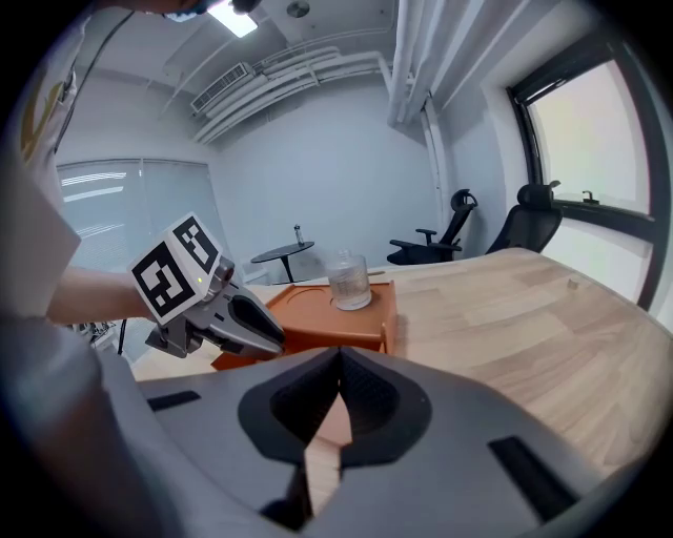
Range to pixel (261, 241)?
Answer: 2269 mm
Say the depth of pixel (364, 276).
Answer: 246 mm
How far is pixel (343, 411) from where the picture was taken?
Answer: 160 mm
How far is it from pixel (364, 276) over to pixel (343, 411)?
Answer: 191 mm
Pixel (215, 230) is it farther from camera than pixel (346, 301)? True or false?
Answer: true
